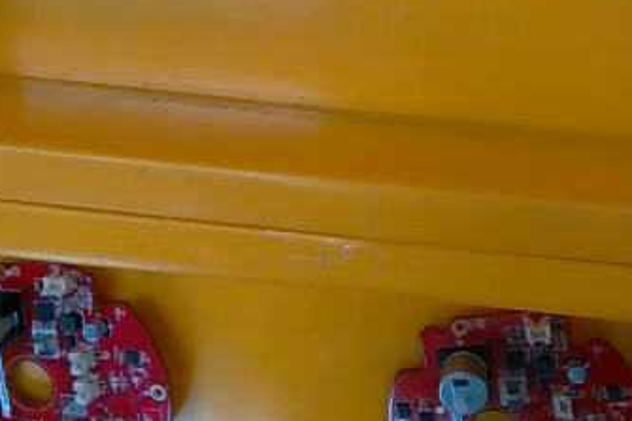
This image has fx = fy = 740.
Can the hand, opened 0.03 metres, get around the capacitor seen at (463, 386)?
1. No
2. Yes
2
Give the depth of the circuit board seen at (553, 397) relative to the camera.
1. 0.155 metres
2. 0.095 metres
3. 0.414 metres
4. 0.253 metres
4
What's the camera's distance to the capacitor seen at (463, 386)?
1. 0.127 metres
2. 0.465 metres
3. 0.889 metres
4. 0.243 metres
4
